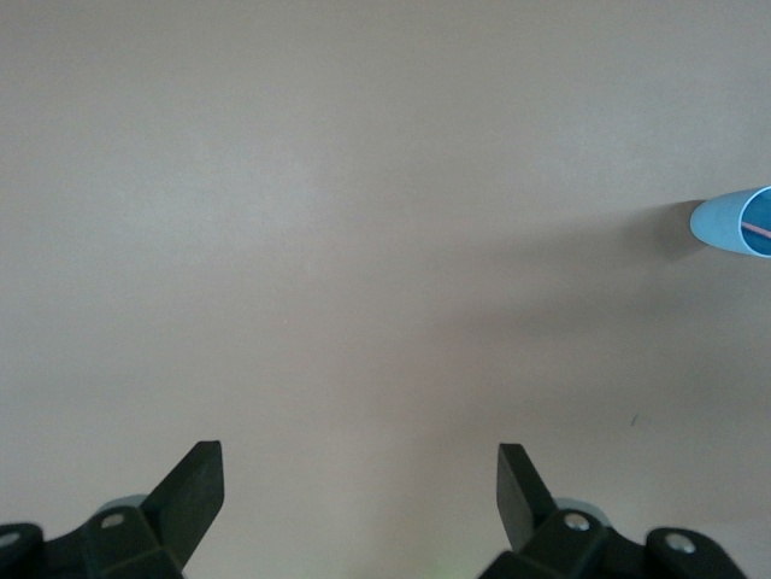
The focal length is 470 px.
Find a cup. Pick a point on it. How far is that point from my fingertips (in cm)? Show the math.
Where the fingertips would meet: pixel (359, 471), depth ≈ 16.4 cm
Cup: pixel (734, 222), depth ≈ 48.9 cm
Ahead = object depth - fingertip depth = 48.9 - 16.4 = 32.5 cm
Right of the fingertips ≈ 37.5 cm
Down from the fingertips ≈ -13.8 cm
Straight-line distance = √(ahead² + right² + down²) = √(32.5² + 37.5² + (-13.8)²) = 51.5 cm
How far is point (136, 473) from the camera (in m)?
0.654
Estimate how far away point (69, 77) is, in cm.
56.9
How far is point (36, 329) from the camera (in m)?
0.621
